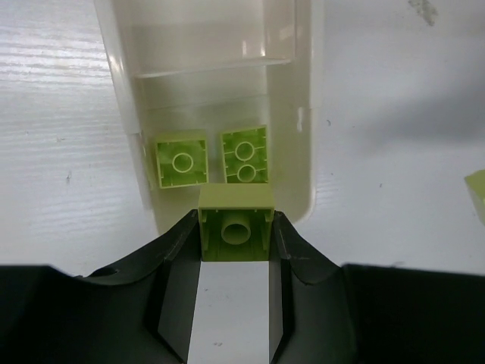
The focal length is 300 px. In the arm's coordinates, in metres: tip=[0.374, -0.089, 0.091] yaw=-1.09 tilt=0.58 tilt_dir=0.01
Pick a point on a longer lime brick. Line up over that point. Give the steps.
Longer lime brick: at (244, 154)
Going straight down, the gripper lands at: (230, 218)
Gap right in the picture ≈ 0.024 m
Gap up in the picture ≈ 0.017 m
Picture right, in the arm's axes = (cos(yaw), sin(yaw)) = (cos(-1.09), sin(-1.09)) = (0.462, -0.887)
Picture up, in the arm's axes = (-sin(yaw), cos(yaw)) = (0.887, 0.462)
Move = gap right × picture right + gap up × picture up = 0.024 × (0.462, -0.887) + 0.017 × (0.887, 0.462) = (0.026, -0.013) m
Goal = tip + move = (0.374, -0.089) + (0.026, -0.013) = (0.400, -0.102) m
Distance to move = √(0.026² + (-0.013)²) = 0.029 m
Lined up to begin with (within 0.02 m)? 0.029 ≥ 0.02, so no
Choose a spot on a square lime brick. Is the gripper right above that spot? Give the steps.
Square lime brick: at (182, 159)
Going straight down, the gripper lands at: (230, 218)
Gap right in the picture ≈ -0.017 m
Gap up in the picture ≈ 0.015 m
Picture right, in the arm's axes = (cos(yaw), sin(yaw)) = (cos(-1.09), sin(-1.09)) = (0.462, -0.887)
Picture up, in the arm's axes = (-sin(yaw), cos(yaw)) = (0.887, 0.462)
Move = gap right × picture right + gap up × picture up = -0.017 × (0.462, -0.887) + 0.015 × (0.887, 0.462) = (0.005, 0.022) m
Goal = tip + move = (0.374, -0.089) + (0.005, 0.022) = (0.379, -0.067) m
Distance to move = √(0.005² + 0.022²) = 0.023 m
Lined up (within 0.02 m)? 0.023 ≥ 0.02, so no
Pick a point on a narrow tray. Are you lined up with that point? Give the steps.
Narrow tray: at (303, 152)
Going straight down, the gripper lands at: (230, 218)
Gap right in the picture ≈ 0.052 m
Gap up in the picture ≈ 0.024 m
Picture right, in the arm's axes = (cos(yaw), sin(yaw)) = (cos(-1.09), sin(-1.09)) = (0.462, -0.887)
Picture up, in the arm's axes = (-sin(yaw), cos(yaw)) = (0.887, 0.462)
Move = gap right × picture right + gap up × picture up = 0.052 × (0.462, -0.887) + 0.024 × (0.887, 0.462) = (0.045, -0.035) m
Goal = tip + move = (0.374, -0.089) + (0.045, -0.035) = (0.419, -0.124) m
Distance to move = √(0.045² + (-0.035)²) = 0.057 m
Lined up (within 0.02 m)? 0.057 ≥ 0.02, so no
